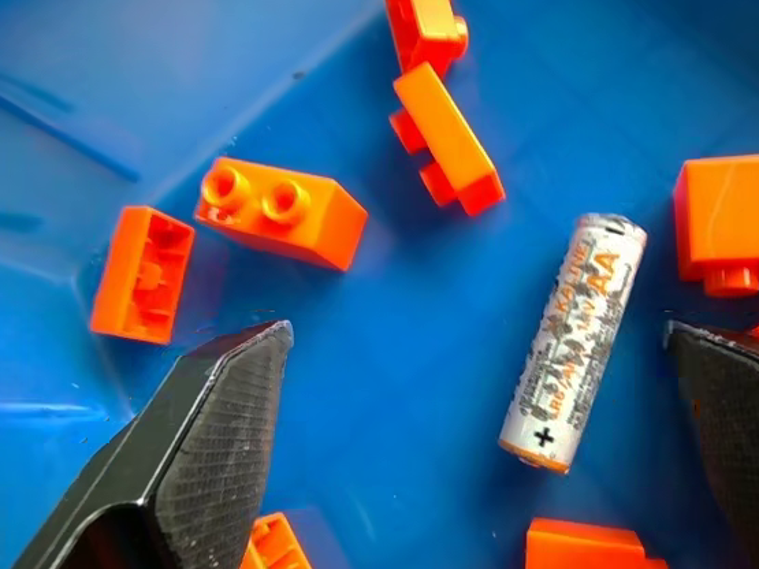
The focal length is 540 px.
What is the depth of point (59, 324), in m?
0.140
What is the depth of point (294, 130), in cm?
14.9
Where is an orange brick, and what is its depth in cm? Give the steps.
Location: (298, 215)
Edge pixels: (202, 190), (361, 231)
Apparent size = sqrt((361 - 202)^2 + (231 - 190)^2) = 164 px
Physical size: about 3.8 cm
Depth = focal length * physical size / apparent size = 540 * 3.8 / 164 = 12.5 cm
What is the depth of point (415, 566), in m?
0.114
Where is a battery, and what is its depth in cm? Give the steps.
Location: (544, 420)
Edge pixels: (530, 462), (620, 217)
Apparent size = sqrt((620 - 530)^2 + (462 - 217)^2) = 261 px
Physical size: about 4.8 cm
Depth = focal length * physical size / apparent size = 540 * 4.8 / 261 = 9.9 cm
